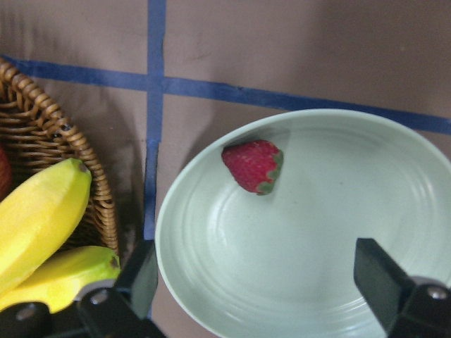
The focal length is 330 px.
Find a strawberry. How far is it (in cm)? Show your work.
Pixel: (254, 162)
Edges: (222, 154), (279, 173)
Size in pixels = √((279 − 222)² + (173 − 154)²) = 60 px
Real size ≈ 3.4 cm
Depth = focal length × real size ÷ size in pixels = 330 × 3.4 ÷ 60 = 18.7 cm
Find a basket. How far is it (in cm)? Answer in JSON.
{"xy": [38, 136], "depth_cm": 20.5}
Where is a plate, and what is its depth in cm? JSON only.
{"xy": [256, 265], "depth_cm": 24.3}
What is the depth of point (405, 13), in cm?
16.9
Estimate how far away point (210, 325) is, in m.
0.249
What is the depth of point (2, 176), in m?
0.187
